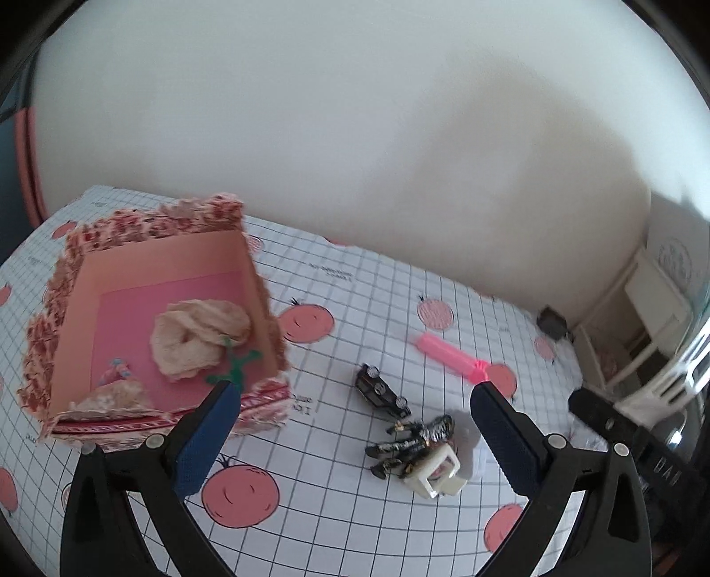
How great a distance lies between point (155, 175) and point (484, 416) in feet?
2.367

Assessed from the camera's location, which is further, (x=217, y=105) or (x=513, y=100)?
(x=217, y=105)

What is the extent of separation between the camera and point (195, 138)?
15.93 inches

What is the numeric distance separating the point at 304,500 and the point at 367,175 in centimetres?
46.1

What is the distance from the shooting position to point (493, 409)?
8.1 centimetres

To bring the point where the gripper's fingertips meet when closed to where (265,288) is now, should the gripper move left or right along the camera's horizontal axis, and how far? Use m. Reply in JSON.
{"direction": "left", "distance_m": 0.066}

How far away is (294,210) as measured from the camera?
486 millimetres

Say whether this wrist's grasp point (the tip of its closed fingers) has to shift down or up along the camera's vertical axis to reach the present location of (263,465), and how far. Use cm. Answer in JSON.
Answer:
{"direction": "down", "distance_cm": 11.3}

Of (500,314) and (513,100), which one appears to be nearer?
(513,100)

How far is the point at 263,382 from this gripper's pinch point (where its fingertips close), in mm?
62

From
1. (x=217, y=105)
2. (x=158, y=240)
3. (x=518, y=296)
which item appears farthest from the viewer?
(x=518, y=296)

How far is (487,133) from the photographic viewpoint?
33.2 centimetres

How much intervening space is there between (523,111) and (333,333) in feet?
1.487

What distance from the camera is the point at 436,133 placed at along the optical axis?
0.354 metres

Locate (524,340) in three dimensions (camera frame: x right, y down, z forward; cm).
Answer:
(31.0, 6.5, 41.9)

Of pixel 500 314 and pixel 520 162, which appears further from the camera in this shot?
pixel 500 314

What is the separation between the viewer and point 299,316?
1.101ft

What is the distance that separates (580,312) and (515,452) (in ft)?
2.225

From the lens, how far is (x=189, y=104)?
13.99 inches

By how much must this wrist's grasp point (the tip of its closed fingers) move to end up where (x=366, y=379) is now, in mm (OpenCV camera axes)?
(14, 41, 137)

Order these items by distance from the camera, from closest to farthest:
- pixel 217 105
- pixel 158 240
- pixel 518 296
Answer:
pixel 158 240, pixel 217 105, pixel 518 296

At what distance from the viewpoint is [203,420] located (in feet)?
0.237

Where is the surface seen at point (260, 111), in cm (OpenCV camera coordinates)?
(-16.1, -33.5, 36.7)

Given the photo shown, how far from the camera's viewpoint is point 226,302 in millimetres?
295

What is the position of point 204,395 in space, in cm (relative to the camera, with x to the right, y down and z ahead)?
(-14.7, 9.0, 23.1)

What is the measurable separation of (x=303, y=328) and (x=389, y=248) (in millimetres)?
258

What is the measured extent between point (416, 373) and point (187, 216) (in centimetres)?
33.3
